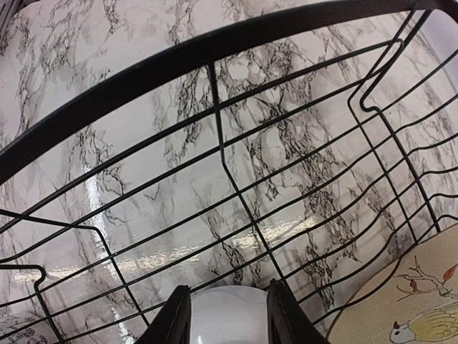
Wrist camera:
[INFO] the bowl at <223, 319> L-R distance from jaws (centimetres; use signs: + is right): -0.2
[INFO] the bowl at <223, 319> depth estimate (centimetres): 19.0
[INFO] the bowl at <223, 319> up/down from approach axis (gripper frame) (centimetres; positive means up): -11.4
